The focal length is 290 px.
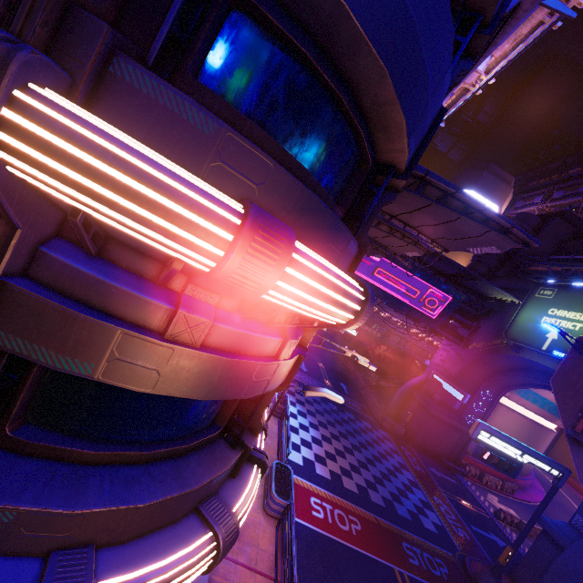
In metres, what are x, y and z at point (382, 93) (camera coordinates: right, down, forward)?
(1.19, -2.60, 3.83)

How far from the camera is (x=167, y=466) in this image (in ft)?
15.0

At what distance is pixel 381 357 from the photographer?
52188 mm

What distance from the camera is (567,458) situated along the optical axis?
53.7m

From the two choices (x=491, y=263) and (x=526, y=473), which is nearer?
(x=491, y=263)

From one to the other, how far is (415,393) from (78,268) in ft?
113

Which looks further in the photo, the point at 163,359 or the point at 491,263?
the point at 491,263

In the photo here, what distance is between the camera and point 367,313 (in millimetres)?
4547

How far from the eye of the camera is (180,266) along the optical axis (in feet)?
9.16

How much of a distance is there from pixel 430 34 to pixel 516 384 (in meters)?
33.1

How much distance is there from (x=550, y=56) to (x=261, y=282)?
3521 inches

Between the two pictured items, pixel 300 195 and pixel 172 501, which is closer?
pixel 300 195

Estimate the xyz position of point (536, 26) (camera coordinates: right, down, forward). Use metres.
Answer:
(11.14, -12.06, 13.28)

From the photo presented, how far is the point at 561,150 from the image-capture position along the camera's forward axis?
234 ft

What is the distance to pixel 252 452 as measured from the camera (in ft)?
22.5

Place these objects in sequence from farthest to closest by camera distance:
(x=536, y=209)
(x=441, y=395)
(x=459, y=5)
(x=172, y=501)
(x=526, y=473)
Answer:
1. (x=536, y=209)
2. (x=526, y=473)
3. (x=441, y=395)
4. (x=459, y=5)
5. (x=172, y=501)

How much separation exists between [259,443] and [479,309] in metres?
28.5

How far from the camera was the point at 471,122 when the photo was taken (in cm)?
6994

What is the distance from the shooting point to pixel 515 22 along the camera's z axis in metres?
6.78

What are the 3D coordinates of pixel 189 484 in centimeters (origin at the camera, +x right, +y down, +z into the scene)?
(-160, 304, 459)

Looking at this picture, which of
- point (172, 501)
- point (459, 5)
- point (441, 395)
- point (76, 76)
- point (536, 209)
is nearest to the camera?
point (76, 76)

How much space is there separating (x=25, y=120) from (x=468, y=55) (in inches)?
298

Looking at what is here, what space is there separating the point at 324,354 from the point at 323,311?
43.2 meters
